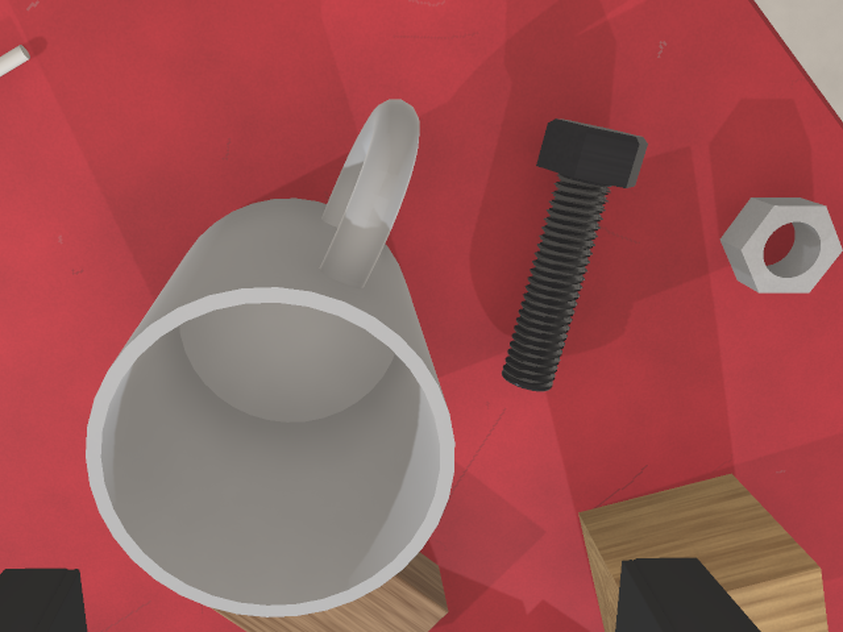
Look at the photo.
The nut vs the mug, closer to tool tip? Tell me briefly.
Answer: It would be the mug.
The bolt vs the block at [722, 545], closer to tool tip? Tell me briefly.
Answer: It would be the bolt.
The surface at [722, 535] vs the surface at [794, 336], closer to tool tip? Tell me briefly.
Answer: It would be the surface at [722, 535].
